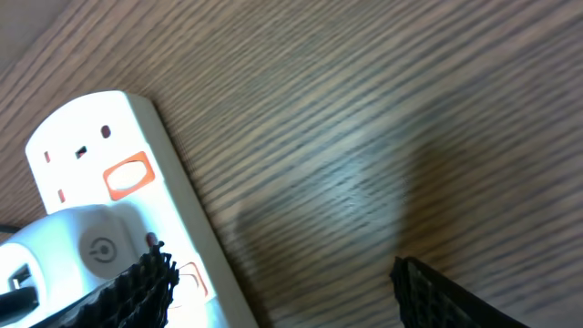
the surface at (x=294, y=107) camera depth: 5.1 inches
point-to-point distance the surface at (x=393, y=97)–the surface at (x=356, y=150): 1.0 inches
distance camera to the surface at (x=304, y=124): 5.1 inches
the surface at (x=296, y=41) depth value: 5.2 inches
